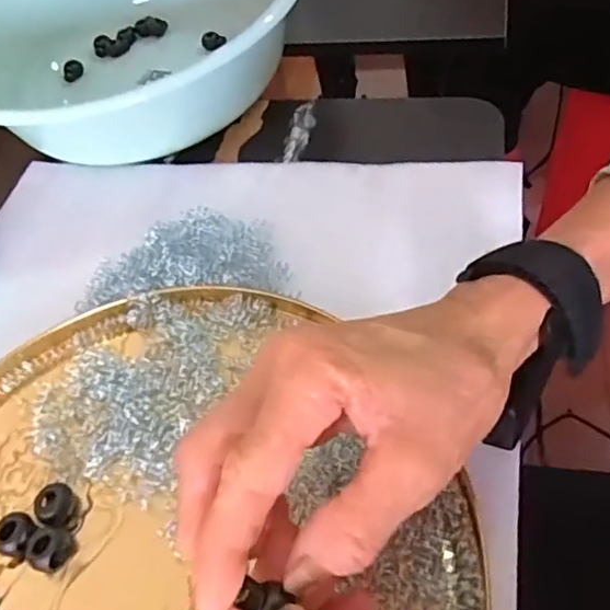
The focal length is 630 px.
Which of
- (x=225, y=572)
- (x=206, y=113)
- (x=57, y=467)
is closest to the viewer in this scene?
(x=225, y=572)

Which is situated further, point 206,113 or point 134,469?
point 206,113

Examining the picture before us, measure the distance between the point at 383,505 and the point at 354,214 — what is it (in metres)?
0.209

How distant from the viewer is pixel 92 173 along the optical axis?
18.05 inches

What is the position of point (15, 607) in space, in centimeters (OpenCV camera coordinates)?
(-12.7, 12.8, 31.5)

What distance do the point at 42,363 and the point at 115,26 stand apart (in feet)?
1.139

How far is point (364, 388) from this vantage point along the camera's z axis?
0.223 meters

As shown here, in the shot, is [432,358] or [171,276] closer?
[432,358]

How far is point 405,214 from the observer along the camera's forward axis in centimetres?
38.4

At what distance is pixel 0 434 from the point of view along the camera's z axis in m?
0.361

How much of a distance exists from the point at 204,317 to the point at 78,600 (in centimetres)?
14.1

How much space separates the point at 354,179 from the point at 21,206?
0.242 meters

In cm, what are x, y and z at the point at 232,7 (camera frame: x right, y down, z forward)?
(-6.5, -26.7, 52.7)

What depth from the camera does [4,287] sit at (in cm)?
42.5

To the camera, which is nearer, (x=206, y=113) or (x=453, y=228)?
(x=453, y=228)

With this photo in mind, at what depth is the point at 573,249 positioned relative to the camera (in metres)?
0.255

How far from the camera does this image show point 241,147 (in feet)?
1.552

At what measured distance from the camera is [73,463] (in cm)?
34.2

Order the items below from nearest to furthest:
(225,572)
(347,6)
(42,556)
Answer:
(225,572) → (42,556) → (347,6)

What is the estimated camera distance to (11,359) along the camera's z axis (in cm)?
37.9

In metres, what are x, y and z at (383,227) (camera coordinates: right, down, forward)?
(0.048, -0.049, 0.383)

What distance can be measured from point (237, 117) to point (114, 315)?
0.191m

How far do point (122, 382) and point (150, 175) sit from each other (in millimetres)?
168
